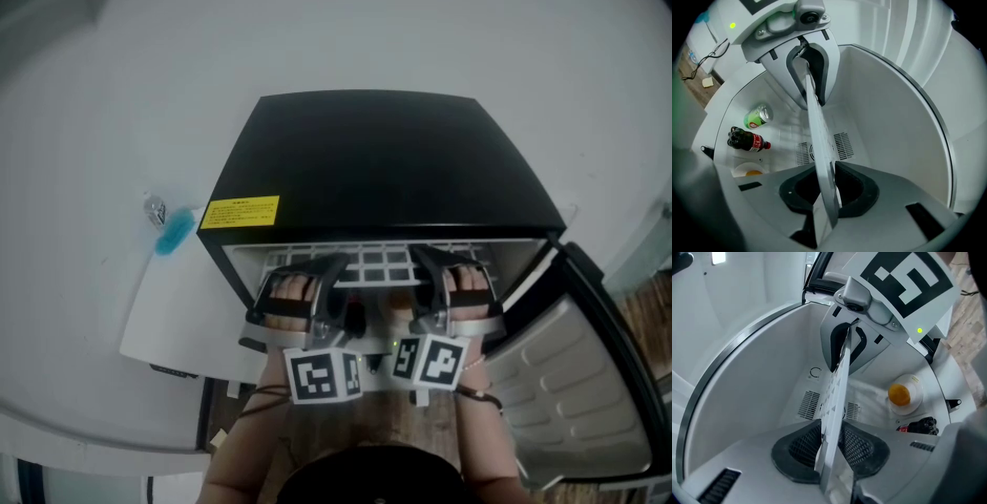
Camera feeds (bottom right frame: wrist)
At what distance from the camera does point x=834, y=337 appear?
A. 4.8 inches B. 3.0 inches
A

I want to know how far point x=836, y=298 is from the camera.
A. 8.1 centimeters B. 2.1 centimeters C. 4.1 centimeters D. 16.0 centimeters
A

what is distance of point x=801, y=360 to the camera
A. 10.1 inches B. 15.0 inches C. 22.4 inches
A

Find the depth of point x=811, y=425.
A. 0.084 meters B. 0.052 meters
A

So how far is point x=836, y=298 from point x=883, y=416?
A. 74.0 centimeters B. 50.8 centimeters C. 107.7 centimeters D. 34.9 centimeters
D

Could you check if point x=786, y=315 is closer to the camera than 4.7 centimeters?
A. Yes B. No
B

